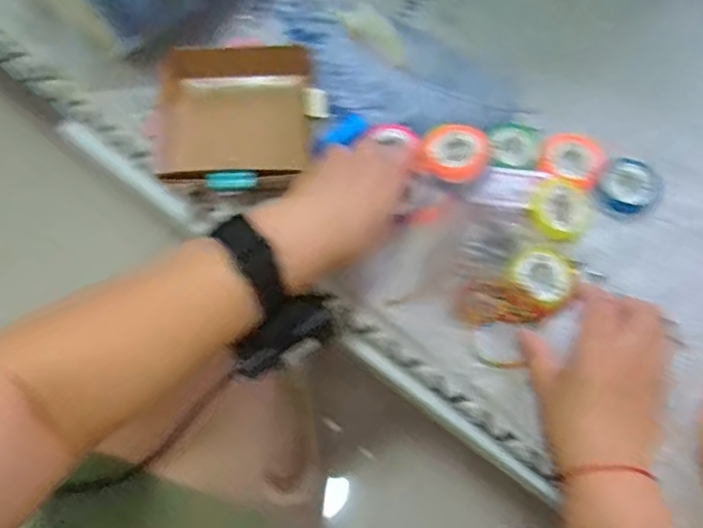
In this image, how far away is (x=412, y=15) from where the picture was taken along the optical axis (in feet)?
2.047

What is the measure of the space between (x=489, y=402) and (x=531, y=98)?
294mm

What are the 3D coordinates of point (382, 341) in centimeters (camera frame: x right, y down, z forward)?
(2.5, 6.1, 48.7)

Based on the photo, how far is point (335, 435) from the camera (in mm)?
833

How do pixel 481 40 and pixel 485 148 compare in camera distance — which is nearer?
pixel 485 148

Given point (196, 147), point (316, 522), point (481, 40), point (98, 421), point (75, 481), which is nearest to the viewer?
point (98, 421)

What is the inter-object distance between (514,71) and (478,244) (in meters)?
0.208

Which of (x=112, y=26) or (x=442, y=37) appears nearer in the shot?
(x=112, y=26)

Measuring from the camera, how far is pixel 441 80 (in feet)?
1.951

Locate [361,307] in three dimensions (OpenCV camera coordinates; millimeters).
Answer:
(8, 35, 492)

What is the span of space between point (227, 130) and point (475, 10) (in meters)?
0.282

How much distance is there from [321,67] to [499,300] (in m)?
0.276

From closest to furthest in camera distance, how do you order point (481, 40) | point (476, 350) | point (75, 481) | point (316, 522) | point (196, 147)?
point (75, 481) → point (476, 350) → point (196, 147) → point (481, 40) → point (316, 522)

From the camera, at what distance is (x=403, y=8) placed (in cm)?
62.7

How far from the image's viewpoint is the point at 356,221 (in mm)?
434

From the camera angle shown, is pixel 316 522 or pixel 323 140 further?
pixel 316 522

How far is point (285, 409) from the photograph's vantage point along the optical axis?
31.69 inches

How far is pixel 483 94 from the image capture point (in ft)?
1.927

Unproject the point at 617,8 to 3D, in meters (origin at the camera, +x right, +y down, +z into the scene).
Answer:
(0.264, -0.254, 0.608)

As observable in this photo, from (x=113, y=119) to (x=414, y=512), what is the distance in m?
0.607

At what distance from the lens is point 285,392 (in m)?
0.803

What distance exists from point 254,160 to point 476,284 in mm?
223

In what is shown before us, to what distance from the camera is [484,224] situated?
49.2 cm
